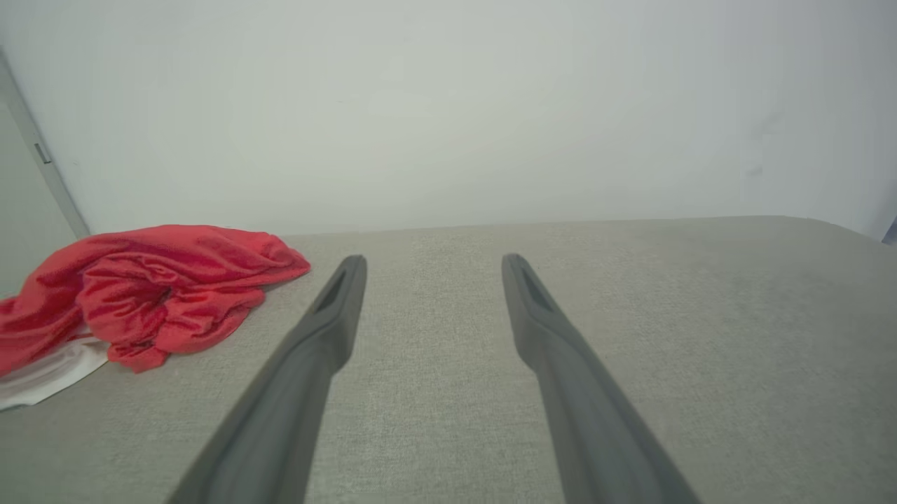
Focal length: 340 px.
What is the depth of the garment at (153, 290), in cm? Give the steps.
Physical span ≈ 11.1 cm
Edge pixels: (152, 228), (156, 366)
Span in pixels = √((156 - 152)² + (366 - 228)²) = 138 px
Depth = focal length × physical span / span in pixels = 340 × 11.1 / 138 = 27.3 cm
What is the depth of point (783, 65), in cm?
61.6
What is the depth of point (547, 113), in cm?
61.9
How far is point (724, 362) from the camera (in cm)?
25.6
